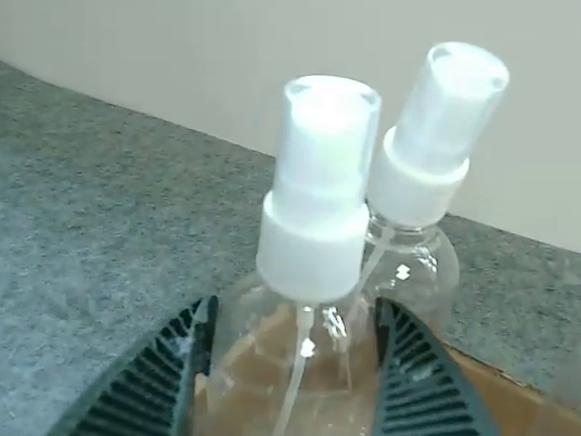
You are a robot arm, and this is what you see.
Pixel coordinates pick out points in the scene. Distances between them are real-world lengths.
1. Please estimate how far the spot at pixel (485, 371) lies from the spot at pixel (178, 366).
4.7in
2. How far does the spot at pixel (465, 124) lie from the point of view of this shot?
3.9in
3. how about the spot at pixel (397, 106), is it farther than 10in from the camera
yes
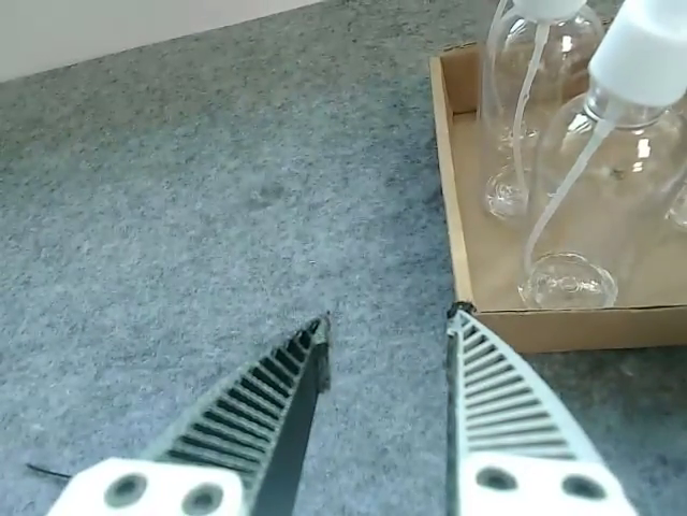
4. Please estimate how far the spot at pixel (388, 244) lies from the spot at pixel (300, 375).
5.6in
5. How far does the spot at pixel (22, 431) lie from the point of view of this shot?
9.2in
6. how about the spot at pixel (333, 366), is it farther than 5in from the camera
yes
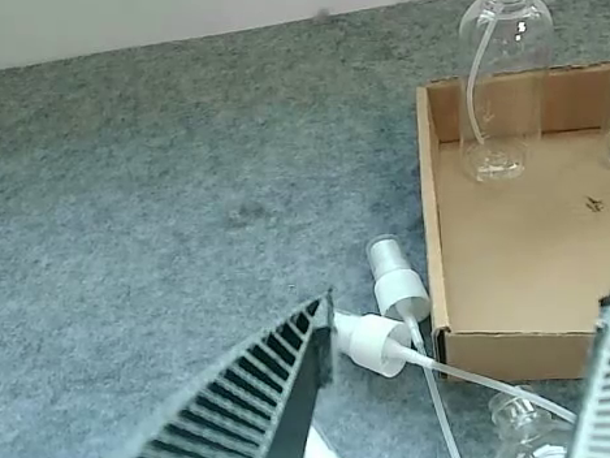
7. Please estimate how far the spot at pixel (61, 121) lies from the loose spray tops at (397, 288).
11.5in
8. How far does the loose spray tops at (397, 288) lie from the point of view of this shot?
10.0in
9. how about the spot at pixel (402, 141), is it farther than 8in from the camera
yes
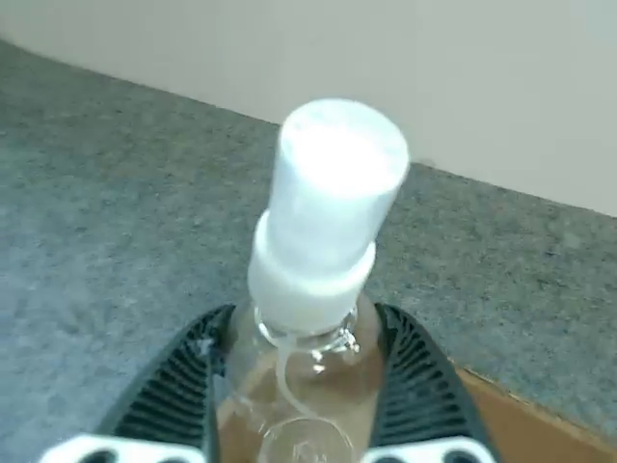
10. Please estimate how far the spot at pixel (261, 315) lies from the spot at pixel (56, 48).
17.8in
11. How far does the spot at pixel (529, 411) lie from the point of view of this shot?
5.6in
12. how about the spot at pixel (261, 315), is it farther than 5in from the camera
no
